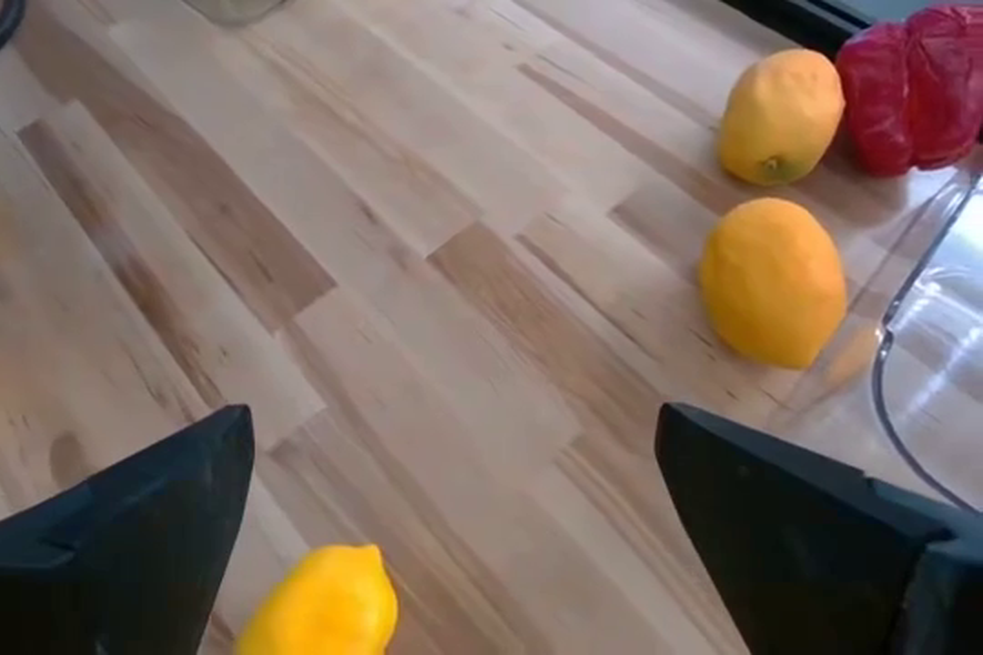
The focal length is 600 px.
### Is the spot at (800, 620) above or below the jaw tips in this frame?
In the frame, the spot at (800, 620) is below the jaw tips.

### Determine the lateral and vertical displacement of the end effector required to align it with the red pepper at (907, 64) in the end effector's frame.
To center the red pepper at (907, 64) on the tool axis, the gripper moves 228 mm to the right and 76 mm up.

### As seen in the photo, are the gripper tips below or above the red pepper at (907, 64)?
The gripper tips appear below the red pepper at (907, 64) in the photo.

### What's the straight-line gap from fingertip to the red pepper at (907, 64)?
Straight-line range from the fingertips to the red pepper at (907, 64): 323 mm.

